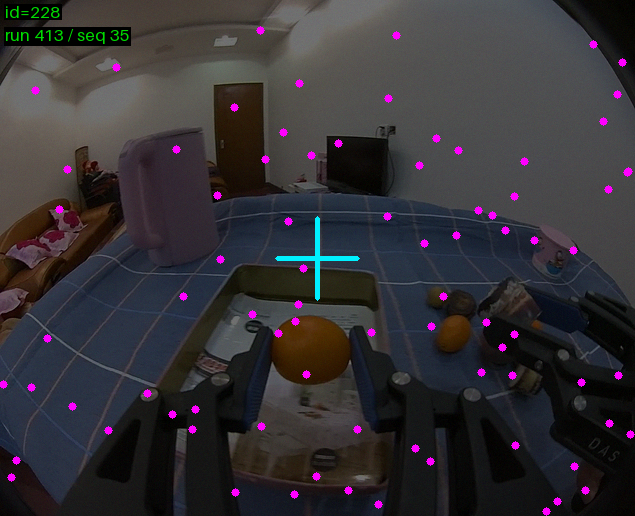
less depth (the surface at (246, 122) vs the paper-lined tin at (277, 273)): the paper-lined tin at (277, 273)
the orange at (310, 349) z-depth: 0.101 meters
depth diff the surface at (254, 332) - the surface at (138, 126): -2.423 meters
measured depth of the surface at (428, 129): 1.185 meters
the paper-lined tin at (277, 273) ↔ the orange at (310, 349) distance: 0.163 meters
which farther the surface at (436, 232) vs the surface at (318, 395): the surface at (436, 232)
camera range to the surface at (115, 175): 2.627 meters
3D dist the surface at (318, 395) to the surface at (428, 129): 1.583 meters
